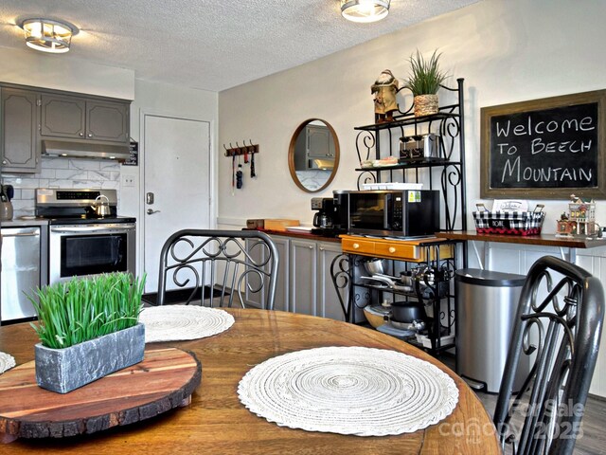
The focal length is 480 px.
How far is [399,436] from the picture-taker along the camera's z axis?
0.72m

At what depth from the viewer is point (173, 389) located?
0.78 m

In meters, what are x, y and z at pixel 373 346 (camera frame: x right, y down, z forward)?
(0.17, 0.29, 1.15)

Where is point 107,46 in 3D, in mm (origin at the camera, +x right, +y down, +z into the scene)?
(-1689, -1558, 4137)

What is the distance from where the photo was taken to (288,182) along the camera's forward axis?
4.82 meters

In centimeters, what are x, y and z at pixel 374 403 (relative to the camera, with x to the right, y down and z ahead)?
(12, 30, 82)

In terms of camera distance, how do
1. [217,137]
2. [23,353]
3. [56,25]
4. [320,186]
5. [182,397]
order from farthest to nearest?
1. [217,137]
2. [320,186]
3. [56,25]
4. [23,353]
5. [182,397]

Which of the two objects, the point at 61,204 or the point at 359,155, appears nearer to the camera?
the point at 359,155

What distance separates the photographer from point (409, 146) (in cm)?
322

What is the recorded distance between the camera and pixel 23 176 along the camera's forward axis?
4.53m

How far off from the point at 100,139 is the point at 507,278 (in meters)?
3.91

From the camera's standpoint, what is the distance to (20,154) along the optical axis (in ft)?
14.1

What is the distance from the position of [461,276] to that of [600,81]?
4.21 ft

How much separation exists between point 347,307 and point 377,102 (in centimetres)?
152

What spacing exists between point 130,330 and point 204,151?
509 cm

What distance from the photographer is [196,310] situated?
1491 millimetres

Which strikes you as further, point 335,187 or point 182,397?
point 335,187

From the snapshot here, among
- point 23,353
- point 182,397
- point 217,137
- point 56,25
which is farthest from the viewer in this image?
point 217,137

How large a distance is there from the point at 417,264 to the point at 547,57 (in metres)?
1.61

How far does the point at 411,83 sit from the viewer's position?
328cm

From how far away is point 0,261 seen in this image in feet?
11.9

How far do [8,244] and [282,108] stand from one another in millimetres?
2756

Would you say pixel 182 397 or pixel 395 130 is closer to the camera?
pixel 182 397
